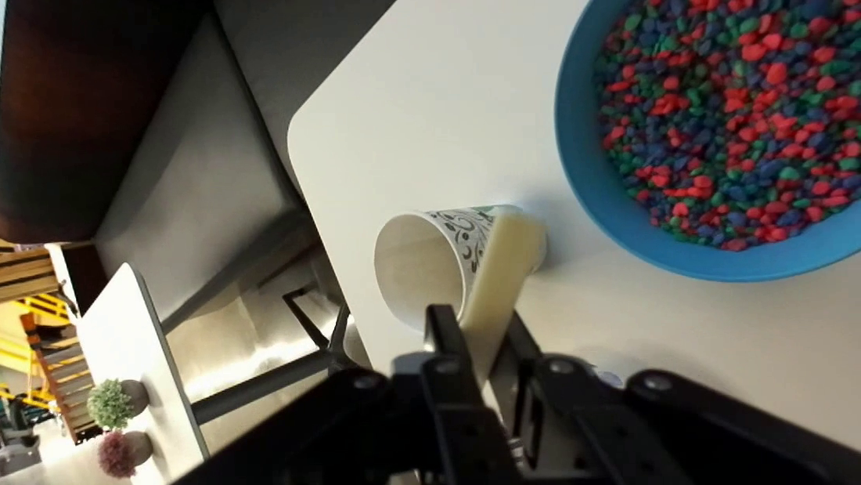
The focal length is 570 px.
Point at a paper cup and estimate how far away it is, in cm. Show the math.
Pixel: (424, 261)
Edges: (392, 311), (471, 208)
Span in the image = √((471 − 392)² + (311 − 208)²) = 130 px
Real span ≈ 9.4 cm
Distance from the camera = focal length × real span / span in the image = 570 × 9.4 / 130 = 41.2 cm
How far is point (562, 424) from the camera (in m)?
0.108
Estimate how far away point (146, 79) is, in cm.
139.1
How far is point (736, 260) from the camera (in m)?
0.296
